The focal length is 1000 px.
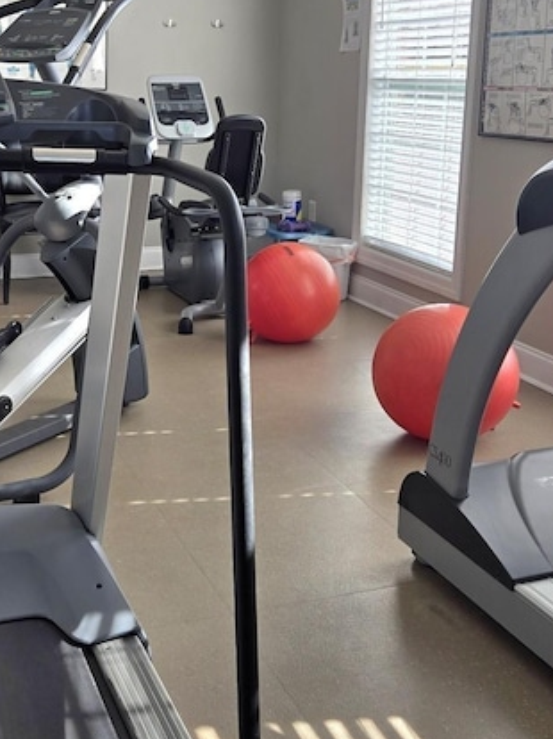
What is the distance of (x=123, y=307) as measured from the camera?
2.03 meters

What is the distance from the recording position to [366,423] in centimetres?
382

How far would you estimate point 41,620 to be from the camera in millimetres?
1940

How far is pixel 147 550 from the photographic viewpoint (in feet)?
9.10

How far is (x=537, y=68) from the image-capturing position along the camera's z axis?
4136mm

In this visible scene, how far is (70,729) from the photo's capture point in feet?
5.52

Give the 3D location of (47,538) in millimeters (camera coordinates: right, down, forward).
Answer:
(-480, 350, 2075)

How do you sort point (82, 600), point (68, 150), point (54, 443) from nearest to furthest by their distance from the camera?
point (68, 150), point (82, 600), point (54, 443)

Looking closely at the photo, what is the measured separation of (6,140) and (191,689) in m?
1.29

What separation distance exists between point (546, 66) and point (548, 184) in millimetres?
2035

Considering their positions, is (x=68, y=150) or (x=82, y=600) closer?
(x=68, y=150)

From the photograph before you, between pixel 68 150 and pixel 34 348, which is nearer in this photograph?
pixel 68 150

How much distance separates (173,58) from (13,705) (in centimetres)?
521

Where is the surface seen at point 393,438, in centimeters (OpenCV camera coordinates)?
(42, 24, 370)

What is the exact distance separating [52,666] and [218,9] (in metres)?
5.26

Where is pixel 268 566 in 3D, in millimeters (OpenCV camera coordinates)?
(-27, 524, 2729)

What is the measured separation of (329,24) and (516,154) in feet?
6.51

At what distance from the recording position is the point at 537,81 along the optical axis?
414 centimetres

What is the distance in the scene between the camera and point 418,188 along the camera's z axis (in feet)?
16.9

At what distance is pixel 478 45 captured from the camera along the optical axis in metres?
4.50

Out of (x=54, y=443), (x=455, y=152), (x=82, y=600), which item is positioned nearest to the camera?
(x=82, y=600)

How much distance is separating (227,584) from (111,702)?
2.94ft
